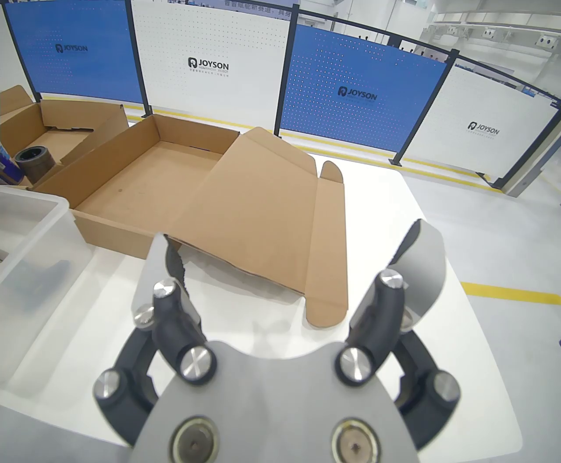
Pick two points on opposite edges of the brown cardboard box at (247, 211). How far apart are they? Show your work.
Actual size ≈ 48.4 cm
Edges: (88, 153), (345, 248)
Apparent size = √((345 − 88)² + (248 − 153)²) = 274 px
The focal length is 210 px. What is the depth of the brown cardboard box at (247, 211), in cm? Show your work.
Distance = focal length × actual size ÷ apparent size = 210 × 48.4 ÷ 274 = 37.1 cm
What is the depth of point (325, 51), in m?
1.840
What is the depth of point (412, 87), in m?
1.956
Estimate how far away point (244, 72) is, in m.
2.011
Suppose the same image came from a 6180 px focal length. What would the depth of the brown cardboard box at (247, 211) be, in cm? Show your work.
Distance = focal length × actual size ÷ apparent size = 6180 × 48.4 ÷ 274 = 1091.6 cm
